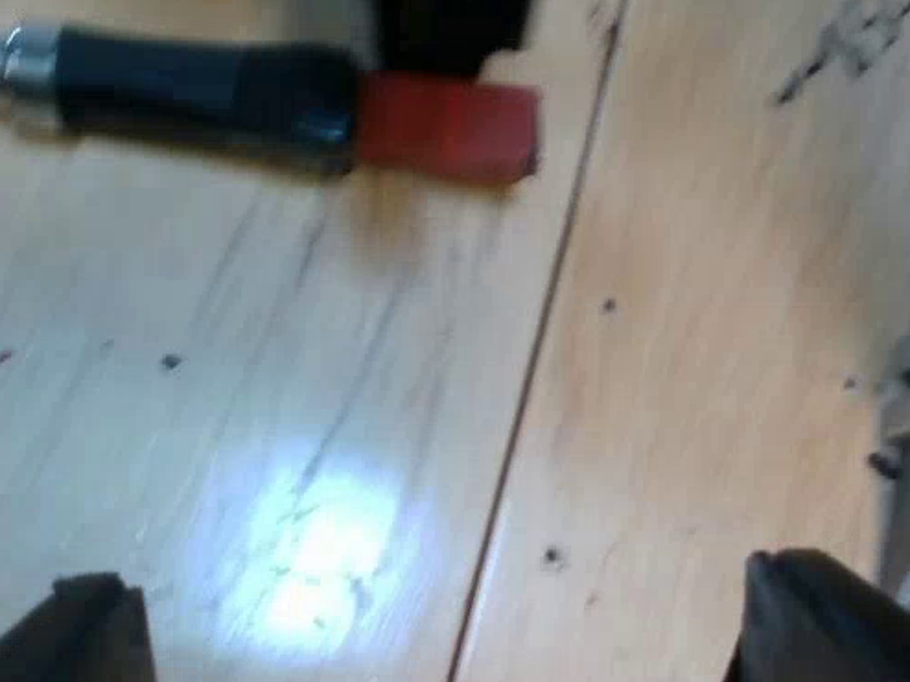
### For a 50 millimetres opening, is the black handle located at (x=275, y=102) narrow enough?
Yes.

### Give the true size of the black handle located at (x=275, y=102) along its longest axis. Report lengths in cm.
I'd guess 7.2 centimetres.

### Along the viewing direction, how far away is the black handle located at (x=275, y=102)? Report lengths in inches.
Looks like 10.8 inches.

